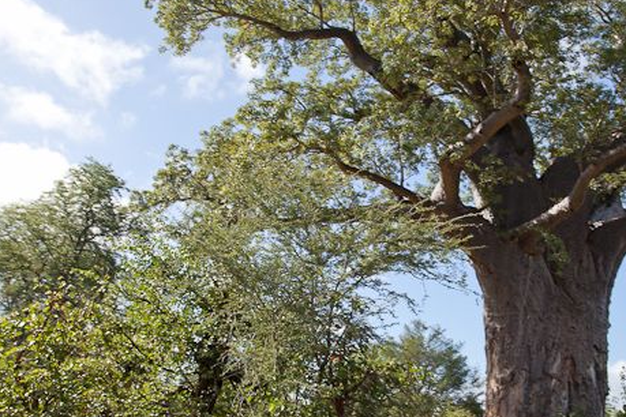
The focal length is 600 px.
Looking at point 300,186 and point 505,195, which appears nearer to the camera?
point 300,186

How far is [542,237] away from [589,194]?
6.20 ft

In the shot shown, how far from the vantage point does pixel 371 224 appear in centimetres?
543

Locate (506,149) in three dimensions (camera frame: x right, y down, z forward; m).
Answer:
(3.27, -0.99, 9.98)

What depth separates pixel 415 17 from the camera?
7.60 m

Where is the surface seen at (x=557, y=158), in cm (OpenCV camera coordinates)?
(427, -87, 1024)

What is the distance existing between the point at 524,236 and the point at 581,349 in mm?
2009

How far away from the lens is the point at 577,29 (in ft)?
26.7

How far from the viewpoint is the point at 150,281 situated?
6.07 meters

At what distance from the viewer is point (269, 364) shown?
188 inches

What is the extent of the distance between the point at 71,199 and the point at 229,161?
16570 mm

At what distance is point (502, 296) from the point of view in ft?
29.5

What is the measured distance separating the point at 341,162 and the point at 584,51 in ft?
12.4

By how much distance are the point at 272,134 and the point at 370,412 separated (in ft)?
17.7

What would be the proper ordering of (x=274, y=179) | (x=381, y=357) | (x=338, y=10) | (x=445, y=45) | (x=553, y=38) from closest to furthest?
(x=381, y=357) → (x=274, y=179) → (x=553, y=38) → (x=445, y=45) → (x=338, y=10)

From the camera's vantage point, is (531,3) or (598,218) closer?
(531,3)

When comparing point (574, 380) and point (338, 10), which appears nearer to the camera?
point (574, 380)

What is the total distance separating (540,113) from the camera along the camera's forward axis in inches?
352

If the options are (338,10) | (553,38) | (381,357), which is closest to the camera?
(381,357)

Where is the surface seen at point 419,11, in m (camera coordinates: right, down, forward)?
(1.35, -2.44, 7.68)

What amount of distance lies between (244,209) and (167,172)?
14.9 feet

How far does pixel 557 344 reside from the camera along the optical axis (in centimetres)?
873

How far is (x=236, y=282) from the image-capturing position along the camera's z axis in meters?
5.38
